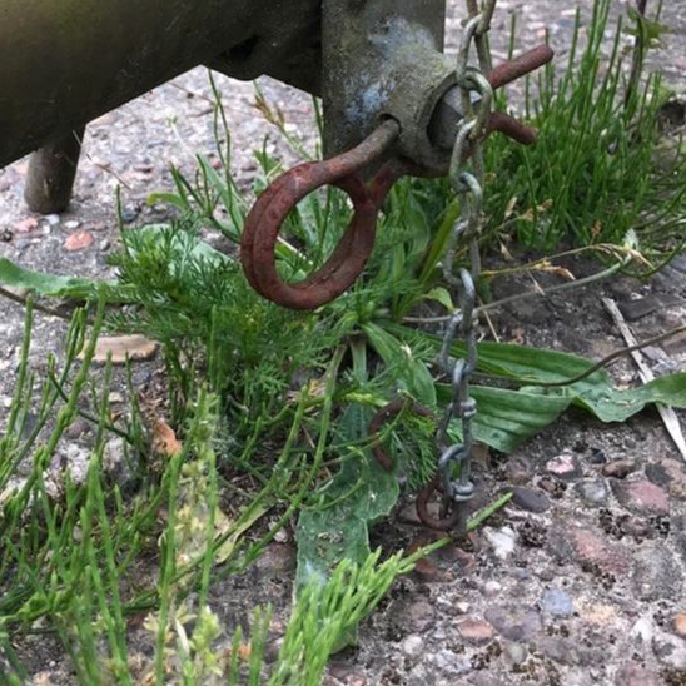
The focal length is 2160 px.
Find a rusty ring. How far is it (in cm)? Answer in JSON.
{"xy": [351, 239], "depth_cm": 67.5}
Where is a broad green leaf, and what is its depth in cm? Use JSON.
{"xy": [344, 505], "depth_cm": 71.4}
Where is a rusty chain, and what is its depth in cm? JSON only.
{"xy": [471, 207], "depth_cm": 64.6}
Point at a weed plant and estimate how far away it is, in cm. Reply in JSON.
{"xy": [640, 132], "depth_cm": 90.5}
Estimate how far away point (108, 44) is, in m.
0.61
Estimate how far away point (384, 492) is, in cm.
71.3
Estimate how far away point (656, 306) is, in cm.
83.8
